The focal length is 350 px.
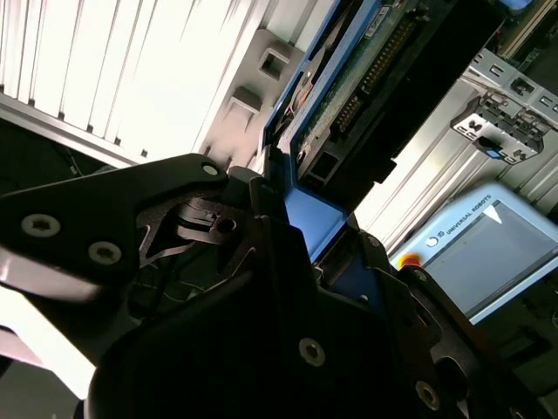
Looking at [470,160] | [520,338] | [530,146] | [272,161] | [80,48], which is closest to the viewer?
[272,161]

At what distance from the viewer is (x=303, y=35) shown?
1.357 feet

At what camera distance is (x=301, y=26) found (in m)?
0.409

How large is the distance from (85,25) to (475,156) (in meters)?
0.544

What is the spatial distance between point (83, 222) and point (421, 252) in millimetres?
542

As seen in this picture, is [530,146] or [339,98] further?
[530,146]

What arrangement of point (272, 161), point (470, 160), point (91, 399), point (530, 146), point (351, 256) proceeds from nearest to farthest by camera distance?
point (91, 399) < point (351, 256) < point (272, 161) < point (530, 146) < point (470, 160)

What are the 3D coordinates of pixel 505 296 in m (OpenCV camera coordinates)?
(0.390, 0.152, 0.586)

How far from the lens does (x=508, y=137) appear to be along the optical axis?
33.6 centimetres

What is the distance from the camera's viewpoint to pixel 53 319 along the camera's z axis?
0.063 metres

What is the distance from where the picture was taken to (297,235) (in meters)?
0.097

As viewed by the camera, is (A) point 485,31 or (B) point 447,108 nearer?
(A) point 485,31

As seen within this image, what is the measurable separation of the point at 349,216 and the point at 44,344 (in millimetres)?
104

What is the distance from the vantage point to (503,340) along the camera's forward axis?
1937 mm

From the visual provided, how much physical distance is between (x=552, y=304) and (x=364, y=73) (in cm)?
222.8

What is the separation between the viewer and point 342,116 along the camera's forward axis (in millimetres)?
125

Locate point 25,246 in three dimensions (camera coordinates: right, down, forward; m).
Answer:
(-0.045, 0.007, 0.061)

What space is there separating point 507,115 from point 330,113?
290 mm

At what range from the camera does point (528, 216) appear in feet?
1.643

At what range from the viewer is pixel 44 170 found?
1.427 metres

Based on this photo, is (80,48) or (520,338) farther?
(520,338)

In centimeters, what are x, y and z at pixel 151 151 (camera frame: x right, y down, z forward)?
(-18.3, -8.2, 49.9)

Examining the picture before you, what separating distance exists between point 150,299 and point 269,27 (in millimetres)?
1635
